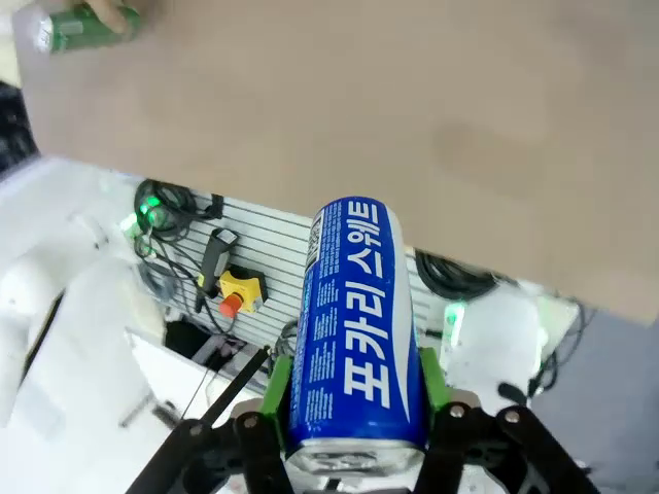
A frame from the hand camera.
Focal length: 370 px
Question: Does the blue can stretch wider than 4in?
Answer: Nope

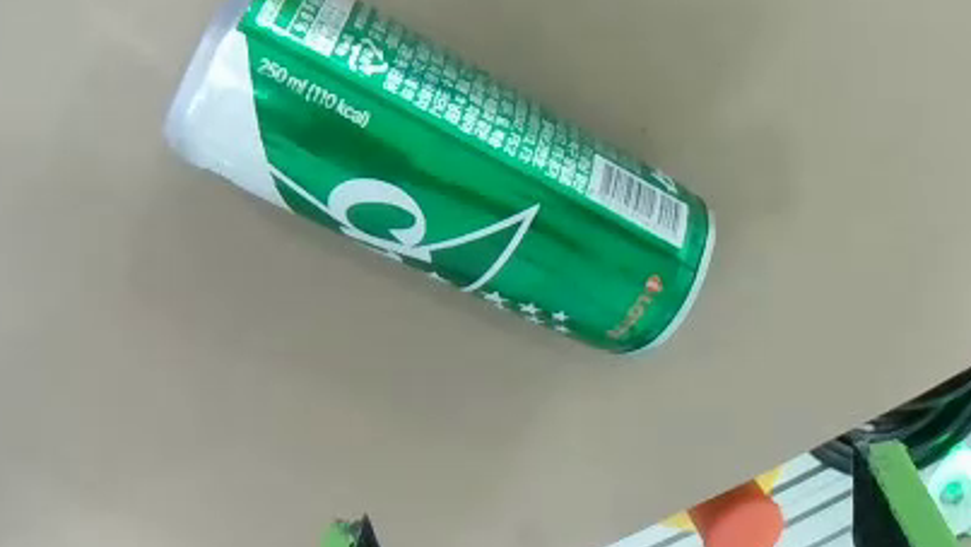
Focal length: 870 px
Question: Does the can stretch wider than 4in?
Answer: Nope

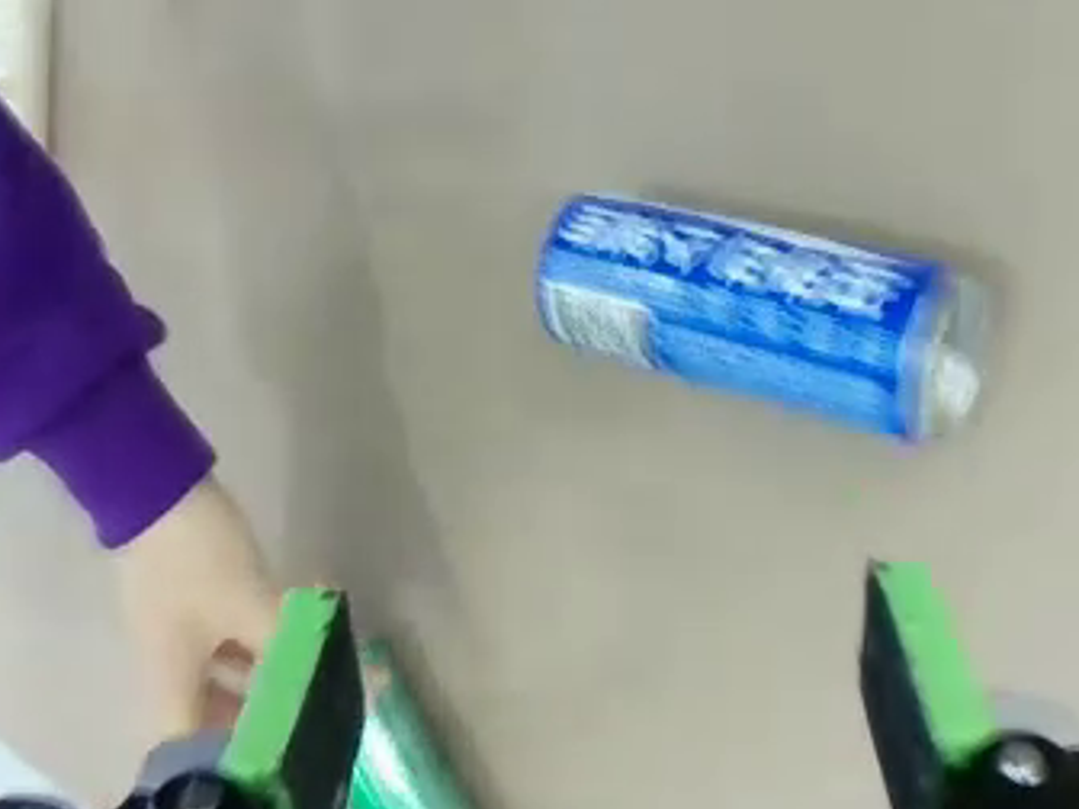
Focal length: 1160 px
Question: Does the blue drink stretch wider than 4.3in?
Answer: Nope

